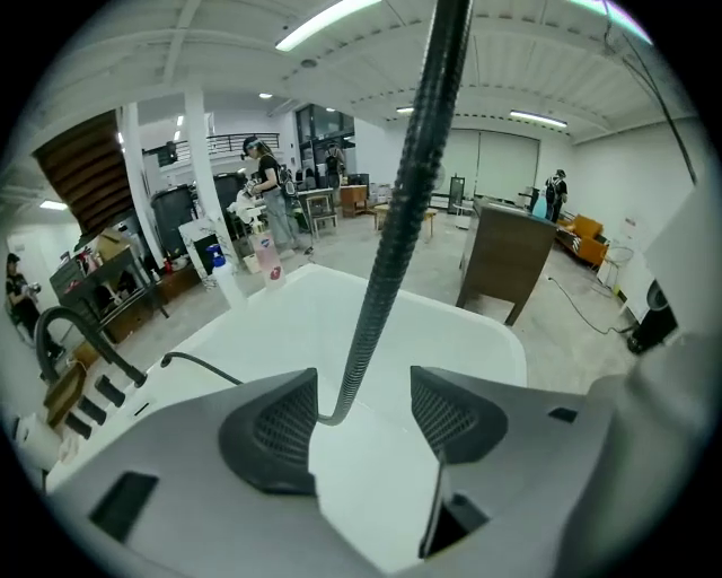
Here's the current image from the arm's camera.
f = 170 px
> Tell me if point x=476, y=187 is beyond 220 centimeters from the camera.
yes
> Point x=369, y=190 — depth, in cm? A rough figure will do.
515 centimeters
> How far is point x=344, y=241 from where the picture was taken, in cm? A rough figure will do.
260 centimeters
